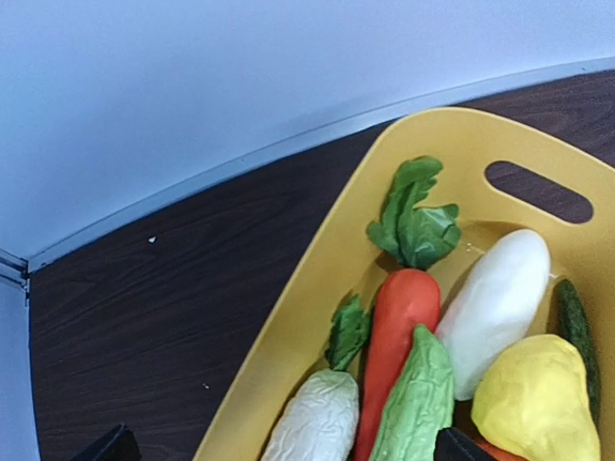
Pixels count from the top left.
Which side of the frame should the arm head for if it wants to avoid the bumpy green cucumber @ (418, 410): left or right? left
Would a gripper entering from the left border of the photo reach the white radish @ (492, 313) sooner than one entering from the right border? no
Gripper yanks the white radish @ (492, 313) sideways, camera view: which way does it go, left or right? left
